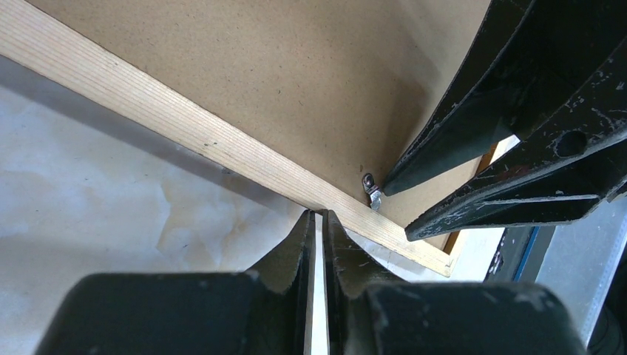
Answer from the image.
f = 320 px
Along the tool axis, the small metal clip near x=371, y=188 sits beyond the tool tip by 25 mm.
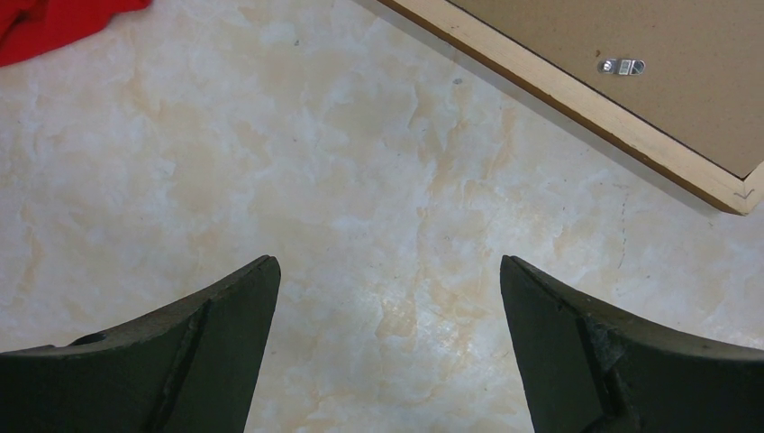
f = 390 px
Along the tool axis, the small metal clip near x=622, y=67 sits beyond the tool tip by 129 mm.
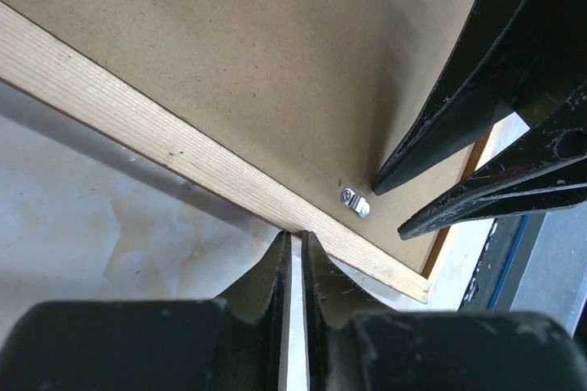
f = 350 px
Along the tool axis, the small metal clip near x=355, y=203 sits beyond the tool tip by 28 mm.
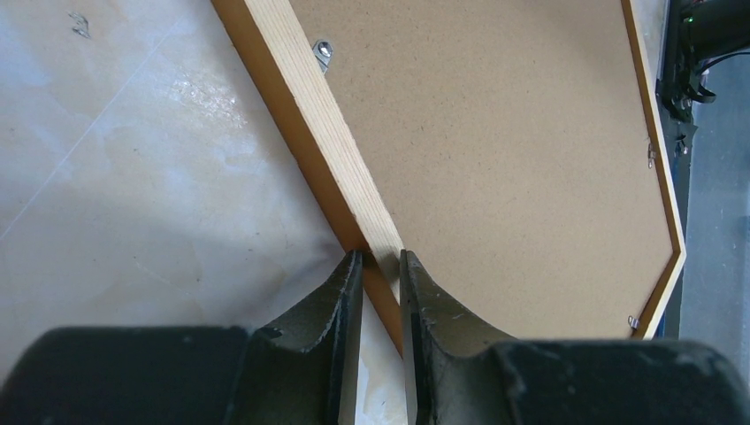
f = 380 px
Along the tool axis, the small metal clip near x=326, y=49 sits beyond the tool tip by 58 mm.
